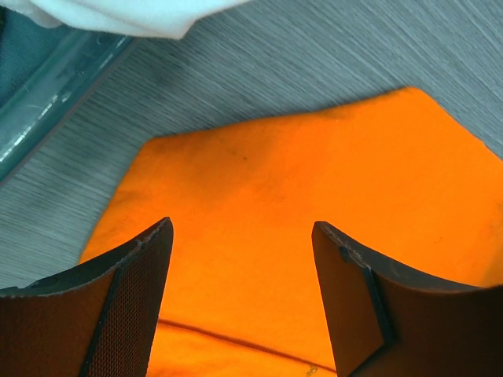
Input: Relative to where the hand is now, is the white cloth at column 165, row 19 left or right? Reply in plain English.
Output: Confirmed: left.
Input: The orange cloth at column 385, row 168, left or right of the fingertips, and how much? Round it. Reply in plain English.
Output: Around 10 cm right.
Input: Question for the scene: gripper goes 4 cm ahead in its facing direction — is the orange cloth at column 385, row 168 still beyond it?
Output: Yep
